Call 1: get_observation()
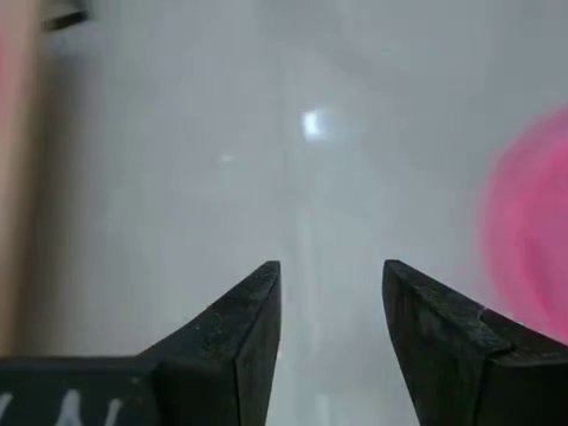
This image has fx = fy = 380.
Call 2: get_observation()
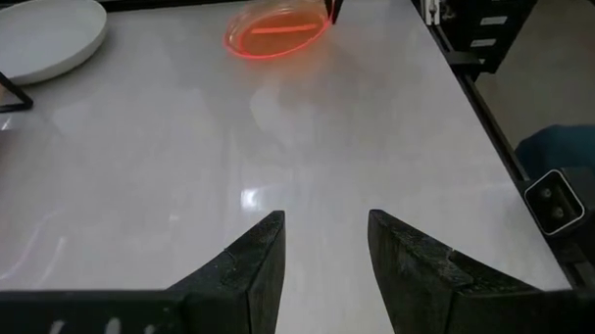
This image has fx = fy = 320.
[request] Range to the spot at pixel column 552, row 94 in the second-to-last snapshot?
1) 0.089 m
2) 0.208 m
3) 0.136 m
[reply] 2)
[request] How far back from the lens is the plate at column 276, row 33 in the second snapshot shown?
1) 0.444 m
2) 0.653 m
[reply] 1)
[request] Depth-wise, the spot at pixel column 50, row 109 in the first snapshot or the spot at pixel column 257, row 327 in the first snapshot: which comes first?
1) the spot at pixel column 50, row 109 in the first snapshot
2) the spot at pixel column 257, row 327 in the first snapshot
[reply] 2)
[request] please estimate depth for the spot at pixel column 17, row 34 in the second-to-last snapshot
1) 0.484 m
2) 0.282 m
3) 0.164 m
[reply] 2)
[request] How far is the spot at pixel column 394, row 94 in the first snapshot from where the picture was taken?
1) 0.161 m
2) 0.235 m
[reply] 2)
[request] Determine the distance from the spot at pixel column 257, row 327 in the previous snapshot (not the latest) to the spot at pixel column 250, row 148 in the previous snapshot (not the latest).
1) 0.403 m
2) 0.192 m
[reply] 2)
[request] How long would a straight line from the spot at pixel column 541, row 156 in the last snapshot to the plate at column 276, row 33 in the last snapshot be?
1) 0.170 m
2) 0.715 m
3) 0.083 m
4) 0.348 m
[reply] 4)
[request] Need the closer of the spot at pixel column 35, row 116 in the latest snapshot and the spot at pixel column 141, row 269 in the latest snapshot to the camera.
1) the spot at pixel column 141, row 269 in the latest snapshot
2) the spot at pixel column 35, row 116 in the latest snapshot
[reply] 1)
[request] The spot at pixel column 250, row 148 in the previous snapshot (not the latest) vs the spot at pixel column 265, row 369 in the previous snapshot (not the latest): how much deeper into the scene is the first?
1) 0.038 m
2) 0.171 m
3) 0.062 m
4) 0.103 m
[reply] 2)
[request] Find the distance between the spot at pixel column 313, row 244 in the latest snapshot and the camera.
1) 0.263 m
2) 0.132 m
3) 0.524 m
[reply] 1)
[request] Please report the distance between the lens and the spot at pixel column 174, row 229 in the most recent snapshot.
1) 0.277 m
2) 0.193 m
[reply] 1)
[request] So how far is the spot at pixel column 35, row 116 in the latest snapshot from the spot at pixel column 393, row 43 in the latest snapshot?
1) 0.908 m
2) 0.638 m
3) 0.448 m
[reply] 3)
